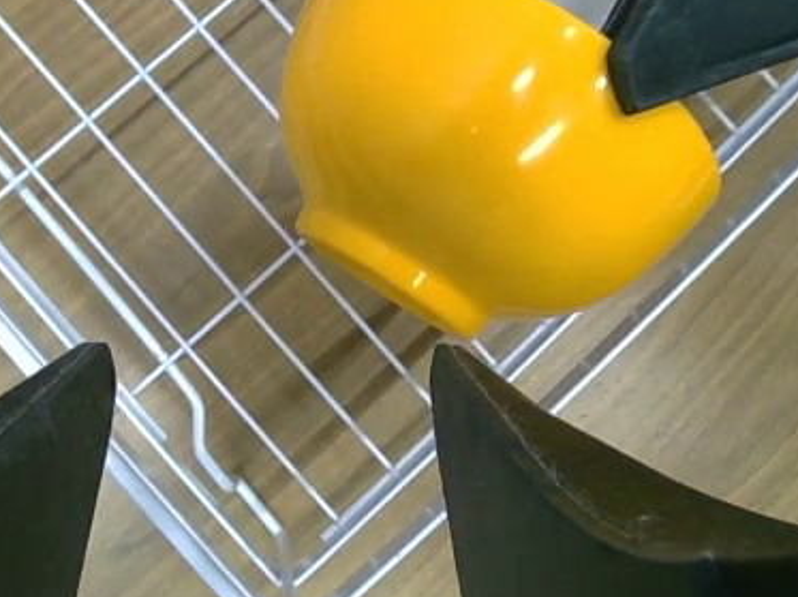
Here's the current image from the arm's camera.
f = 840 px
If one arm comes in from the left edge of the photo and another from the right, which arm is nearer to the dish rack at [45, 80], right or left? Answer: Left
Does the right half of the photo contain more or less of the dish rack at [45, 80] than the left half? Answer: Less
